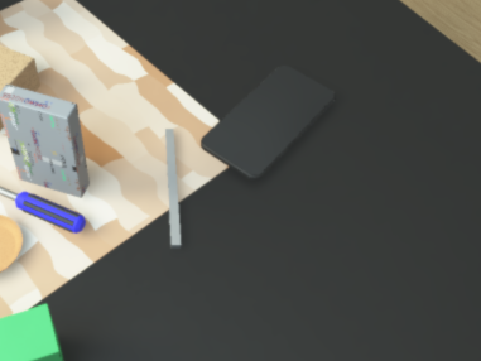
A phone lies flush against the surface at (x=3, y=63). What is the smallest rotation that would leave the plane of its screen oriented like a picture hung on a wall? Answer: approximately 90°
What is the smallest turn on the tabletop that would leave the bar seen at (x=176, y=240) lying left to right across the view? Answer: approximately 84°
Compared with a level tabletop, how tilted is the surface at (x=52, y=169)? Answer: approximately 90°
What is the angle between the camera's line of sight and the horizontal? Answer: approximately 53°
